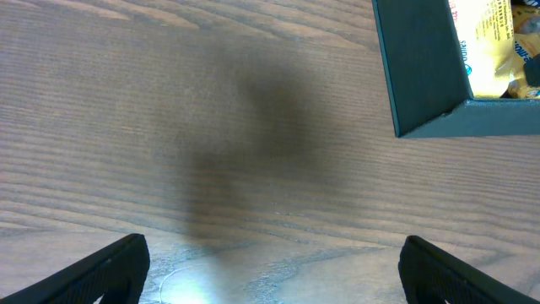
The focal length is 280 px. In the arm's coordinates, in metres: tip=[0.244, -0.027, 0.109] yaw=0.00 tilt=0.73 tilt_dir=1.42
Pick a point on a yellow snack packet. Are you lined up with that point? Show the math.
Yellow snack packet: pixel (483, 16)
Where the gripper would land if it went straight down: (249, 236)
Offset right in the picture ≈ 0.157 m
Offset up in the picture ≈ 0.154 m
Picture right, in the arm's axes = (cos(yaw), sin(yaw)) = (cos(0.00), sin(0.00)) = (1.000, 0.000)
Picture up, in the arm's axes = (-sin(yaw), cos(yaw)) = (0.000, 1.000)
Move = offset right × picture right + offset up × picture up = 0.157 × (1.000, 0.000) + 0.154 × (0.000, 1.000) = (0.157, 0.154) m
Target = tip + move = (0.244, -0.027) + (0.157, 0.154) = (0.401, 0.127) m
Distance to move = √(0.157² + 0.154²) = 0.220 m
Lined up (within 0.02 m)? 0.220 ≥ 0.02, so no
